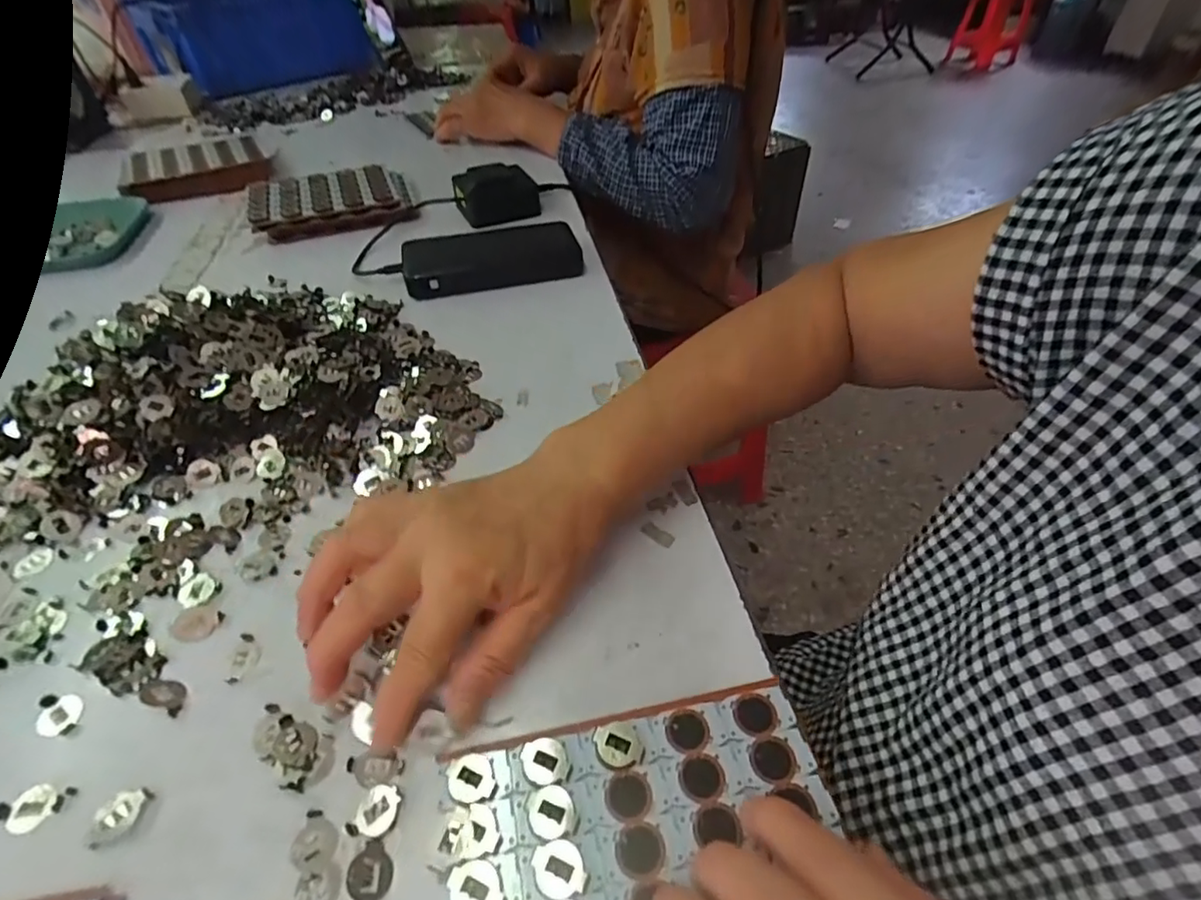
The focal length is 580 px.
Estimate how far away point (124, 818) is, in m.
0.22
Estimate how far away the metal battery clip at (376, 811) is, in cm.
22.5
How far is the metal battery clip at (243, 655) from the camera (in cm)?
27.2
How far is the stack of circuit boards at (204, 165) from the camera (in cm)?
66.5
